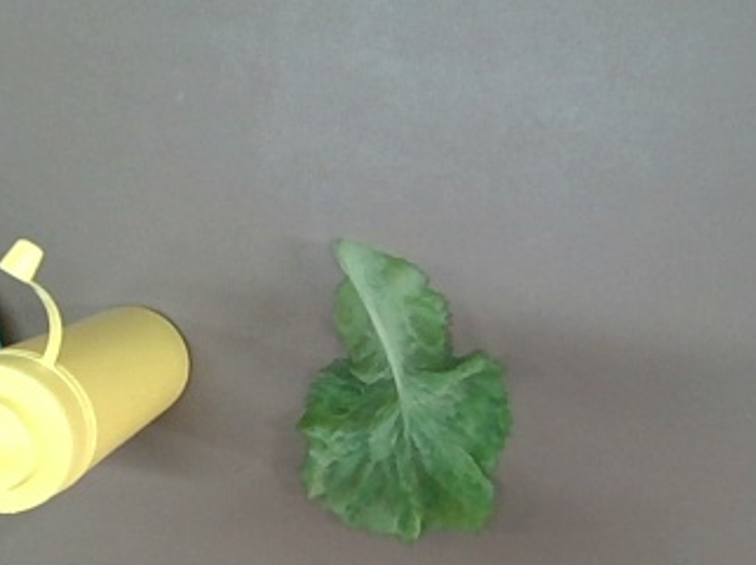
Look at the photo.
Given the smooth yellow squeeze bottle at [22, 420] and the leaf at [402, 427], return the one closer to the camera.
The smooth yellow squeeze bottle
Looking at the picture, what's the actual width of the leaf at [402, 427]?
11.0 centimeters
